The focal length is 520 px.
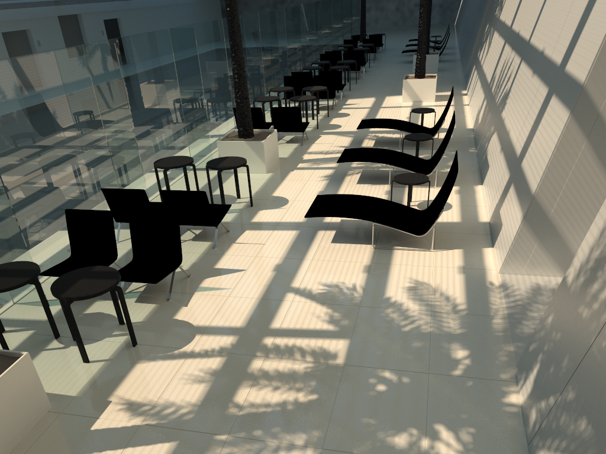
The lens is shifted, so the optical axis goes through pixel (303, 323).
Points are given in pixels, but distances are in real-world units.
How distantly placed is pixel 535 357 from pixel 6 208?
5697 mm

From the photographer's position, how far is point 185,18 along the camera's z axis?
34.7m

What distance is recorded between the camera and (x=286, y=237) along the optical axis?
783cm

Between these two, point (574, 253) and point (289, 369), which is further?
point (574, 253)

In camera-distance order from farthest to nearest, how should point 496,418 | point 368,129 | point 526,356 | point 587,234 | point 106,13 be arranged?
1. point 106,13
2. point 368,129
3. point 526,356
4. point 496,418
5. point 587,234

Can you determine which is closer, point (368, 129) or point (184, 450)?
point (184, 450)

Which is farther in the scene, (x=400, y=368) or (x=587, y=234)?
(x=400, y=368)

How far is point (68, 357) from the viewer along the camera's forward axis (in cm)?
549

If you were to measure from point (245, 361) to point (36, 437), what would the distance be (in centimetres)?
200

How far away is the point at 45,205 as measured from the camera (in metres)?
6.92

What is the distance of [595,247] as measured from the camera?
3.89 metres

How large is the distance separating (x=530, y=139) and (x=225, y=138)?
626 centimetres

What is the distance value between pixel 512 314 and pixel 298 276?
2651mm

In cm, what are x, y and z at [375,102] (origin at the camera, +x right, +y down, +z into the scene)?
(228, -694, 1623)

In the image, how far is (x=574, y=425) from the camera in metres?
3.46

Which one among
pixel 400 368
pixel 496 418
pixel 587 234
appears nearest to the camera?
pixel 587 234

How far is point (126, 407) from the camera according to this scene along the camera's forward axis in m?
4.78

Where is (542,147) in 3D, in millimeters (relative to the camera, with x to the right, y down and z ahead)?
(2827, -2069, 6079)

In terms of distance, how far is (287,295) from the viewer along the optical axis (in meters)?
6.36

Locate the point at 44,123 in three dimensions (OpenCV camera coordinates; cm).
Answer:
(-340, -263, 679)

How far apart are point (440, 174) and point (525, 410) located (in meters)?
6.67

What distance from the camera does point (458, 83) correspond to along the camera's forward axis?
18.3m

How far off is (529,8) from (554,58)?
12.3 ft
